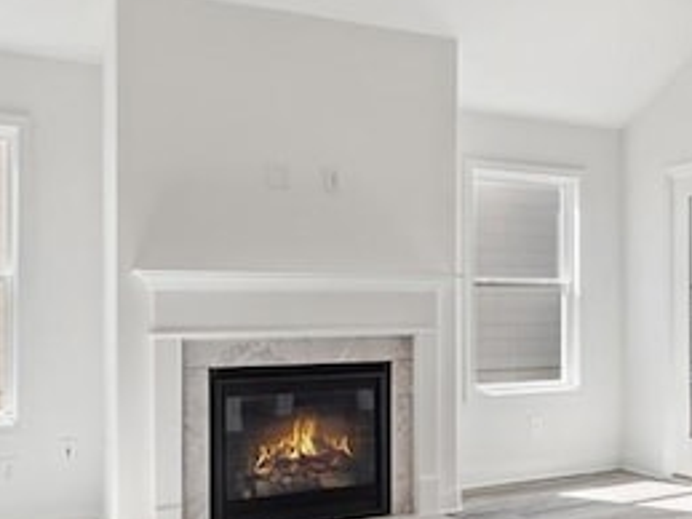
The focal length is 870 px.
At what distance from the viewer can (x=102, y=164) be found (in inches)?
202

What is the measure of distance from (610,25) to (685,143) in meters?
1.04

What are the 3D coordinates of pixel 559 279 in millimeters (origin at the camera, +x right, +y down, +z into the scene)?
(1586, 151, 6228)

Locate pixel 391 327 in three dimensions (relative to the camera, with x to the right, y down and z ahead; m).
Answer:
(0.28, 0.40, 5.04)

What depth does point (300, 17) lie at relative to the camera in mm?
4930

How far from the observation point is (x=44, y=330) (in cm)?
506

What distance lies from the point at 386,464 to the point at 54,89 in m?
2.82

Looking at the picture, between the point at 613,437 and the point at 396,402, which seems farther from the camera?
the point at 613,437

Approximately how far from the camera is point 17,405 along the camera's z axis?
499cm

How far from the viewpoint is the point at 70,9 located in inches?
186

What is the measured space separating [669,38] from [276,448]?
11.9 ft

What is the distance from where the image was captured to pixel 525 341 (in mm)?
6120

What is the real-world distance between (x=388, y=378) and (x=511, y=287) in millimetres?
1471

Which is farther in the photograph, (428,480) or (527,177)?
(527,177)

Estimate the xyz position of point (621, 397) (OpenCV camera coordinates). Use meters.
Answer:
(2.10, 1.05, 6.32)

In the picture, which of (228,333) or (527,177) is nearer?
(228,333)

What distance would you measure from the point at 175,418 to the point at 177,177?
1.25m

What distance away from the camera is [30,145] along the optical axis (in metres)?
5.07

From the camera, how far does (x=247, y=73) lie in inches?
190

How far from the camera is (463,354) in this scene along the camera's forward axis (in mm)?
5852

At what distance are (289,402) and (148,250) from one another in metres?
1.13
